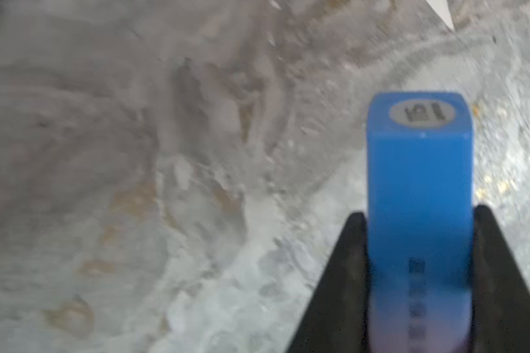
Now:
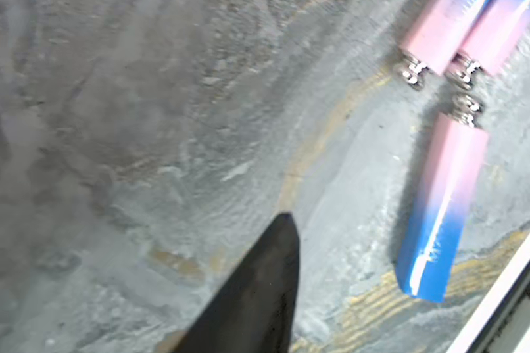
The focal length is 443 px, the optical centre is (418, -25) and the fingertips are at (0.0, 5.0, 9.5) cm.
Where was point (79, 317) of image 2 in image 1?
out of view
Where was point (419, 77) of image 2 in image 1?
out of view
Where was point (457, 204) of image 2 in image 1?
out of view
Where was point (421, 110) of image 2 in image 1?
out of view
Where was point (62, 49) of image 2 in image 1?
[311, 140]
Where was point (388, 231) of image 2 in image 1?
out of view
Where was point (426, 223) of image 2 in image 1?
out of view
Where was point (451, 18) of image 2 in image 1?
out of view
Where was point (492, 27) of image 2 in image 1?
out of view
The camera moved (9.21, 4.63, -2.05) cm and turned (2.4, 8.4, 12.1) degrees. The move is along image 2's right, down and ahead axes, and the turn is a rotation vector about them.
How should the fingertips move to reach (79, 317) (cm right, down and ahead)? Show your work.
Same point in image 1: out of view, so can't triangulate
Depth: about 16.9 cm
Right of the camera: about -13.0 cm
Down from the camera: about 12.2 cm
From the fingertips = (right, down, depth) - fingertips = (-13.0, 12.2, 16.9) - (0.0, 5.0, 9.5) = (-13.0, 7.2, 7.4) cm
Would closing now pinch that exact spot? no
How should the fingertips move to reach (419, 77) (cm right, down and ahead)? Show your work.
Same point in image 1: out of view, so can't triangulate
Depth: about 19.5 cm
Right of the camera: about 0.1 cm
Down from the camera: about 4.2 cm
From the fingertips = (right, down, depth) - fingertips = (0.1, 4.2, 19.5) - (0.0, 5.0, 9.5) = (0.1, -0.8, 10.0) cm
Would closing now pinch that exact spot? no
